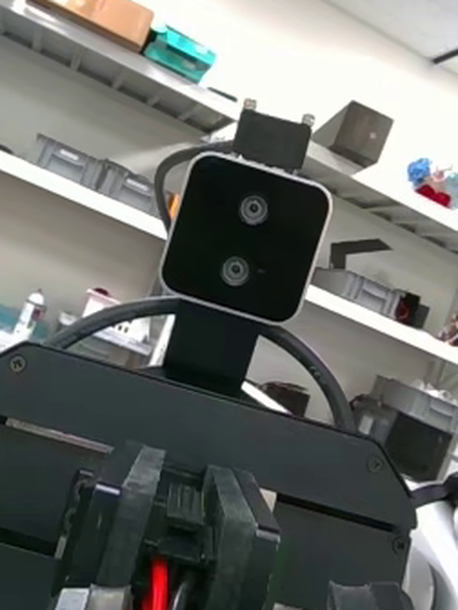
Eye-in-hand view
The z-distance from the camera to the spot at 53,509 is 7 in.
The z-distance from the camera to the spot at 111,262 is 109 in.
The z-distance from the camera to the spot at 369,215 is 125 in.
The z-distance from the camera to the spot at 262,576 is 4 in.
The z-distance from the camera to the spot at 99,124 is 112 in.
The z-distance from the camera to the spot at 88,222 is 107 in.
